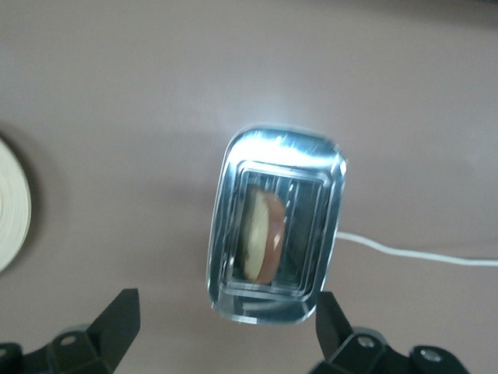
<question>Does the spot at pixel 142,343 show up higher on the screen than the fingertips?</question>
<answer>No.</answer>
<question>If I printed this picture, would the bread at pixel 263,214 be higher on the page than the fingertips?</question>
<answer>Yes.</answer>
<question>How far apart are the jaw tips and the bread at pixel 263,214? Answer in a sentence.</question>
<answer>The straight-line distance between the gripper tips and the bread at pixel 263,214 is 18.1 cm.</answer>
